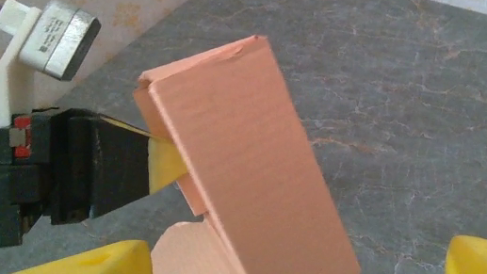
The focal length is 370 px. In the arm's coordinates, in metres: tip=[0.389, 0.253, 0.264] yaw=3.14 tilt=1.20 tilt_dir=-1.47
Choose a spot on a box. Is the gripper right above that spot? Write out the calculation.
Box: at (265, 195)
Where the gripper would land: below the image
Offset right in the image ≈ -0.016 m
Offset up in the image ≈ 0.030 m
Image right, in the arm's axes = (cos(yaw), sin(yaw)) = (cos(3.14), sin(3.14)) = (-1.000, 0.002)
Image up, in the arm's axes = (-sin(yaw), cos(yaw)) = (-0.002, -1.000)
Move = offset right · image right + offset up · image up = -0.016 · (-1.000, 0.002) + 0.030 · (-0.002, -1.000) = (0.016, -0.030) m
Target = tip + move = (0.389, 0.253) + (0.016, -0.030) = (0.405, 0.223) m
Length of the move = √(0.016² + (-0.030)²) = 0.034 m
Lined up (within 0.02 m)? 0.034 ≥ 0.02, so no
